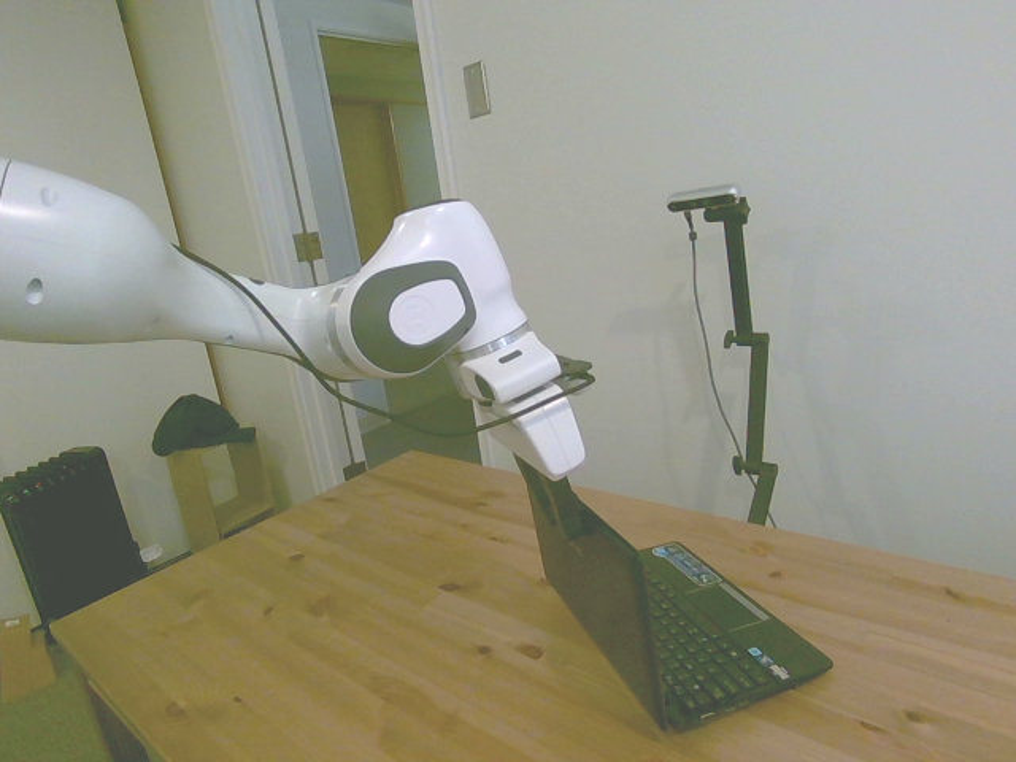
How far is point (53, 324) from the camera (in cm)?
37.5
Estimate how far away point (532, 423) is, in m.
0.524
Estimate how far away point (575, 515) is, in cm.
61.4
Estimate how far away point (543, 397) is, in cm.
53.2
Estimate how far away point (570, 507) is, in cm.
60.8
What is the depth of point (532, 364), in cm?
53.4
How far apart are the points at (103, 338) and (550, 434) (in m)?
0.329
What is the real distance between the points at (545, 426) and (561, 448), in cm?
2.4
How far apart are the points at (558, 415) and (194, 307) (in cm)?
30.6
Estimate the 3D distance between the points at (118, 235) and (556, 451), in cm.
34.9
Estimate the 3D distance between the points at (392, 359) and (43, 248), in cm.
23.0
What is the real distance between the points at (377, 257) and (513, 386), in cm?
15.7
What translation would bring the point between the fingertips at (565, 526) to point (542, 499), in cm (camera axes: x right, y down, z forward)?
-2.4, -2.5, 1.7
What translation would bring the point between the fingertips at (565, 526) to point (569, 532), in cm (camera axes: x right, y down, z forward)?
0.0, -0.3, -3.9
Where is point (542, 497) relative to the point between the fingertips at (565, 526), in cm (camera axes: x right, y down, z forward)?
-2.4, -2.7, 1.7
